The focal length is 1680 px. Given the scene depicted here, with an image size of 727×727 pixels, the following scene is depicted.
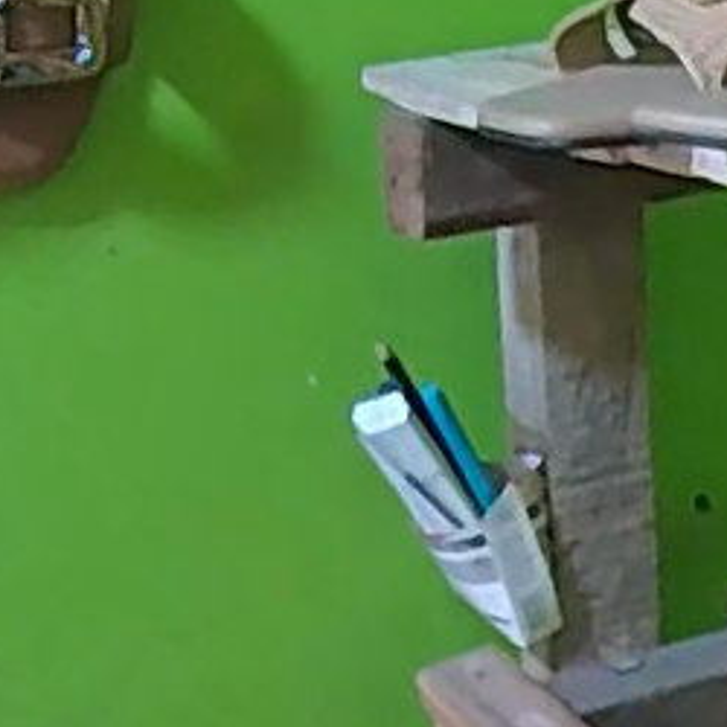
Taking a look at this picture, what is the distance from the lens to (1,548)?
79.5cm

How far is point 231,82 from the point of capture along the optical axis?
2.440ft

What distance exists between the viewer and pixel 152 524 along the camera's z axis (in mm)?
805

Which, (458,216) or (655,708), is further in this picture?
(655,708)

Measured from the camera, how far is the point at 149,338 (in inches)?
30.33

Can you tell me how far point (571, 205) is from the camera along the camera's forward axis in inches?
28.80

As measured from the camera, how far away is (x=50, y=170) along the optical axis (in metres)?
0.716

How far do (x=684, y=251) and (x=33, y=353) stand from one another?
320 millimetres

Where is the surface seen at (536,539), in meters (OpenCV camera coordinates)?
(0.078, 0.080, 0.780)

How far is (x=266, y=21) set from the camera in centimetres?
74.2

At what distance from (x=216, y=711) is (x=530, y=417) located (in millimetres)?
212

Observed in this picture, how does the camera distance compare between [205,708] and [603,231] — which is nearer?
[603,231]

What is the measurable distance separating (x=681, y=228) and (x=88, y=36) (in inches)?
12.34

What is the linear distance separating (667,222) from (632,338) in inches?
3.04

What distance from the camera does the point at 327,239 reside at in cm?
77.8

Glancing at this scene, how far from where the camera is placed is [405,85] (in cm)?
70.7

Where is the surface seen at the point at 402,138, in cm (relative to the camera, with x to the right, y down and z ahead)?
(1.6, -9.2, 69.0)

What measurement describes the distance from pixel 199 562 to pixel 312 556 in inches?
2.33

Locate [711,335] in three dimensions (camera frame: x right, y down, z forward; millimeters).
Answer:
(172, -14, 863)

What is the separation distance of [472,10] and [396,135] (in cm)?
11.4
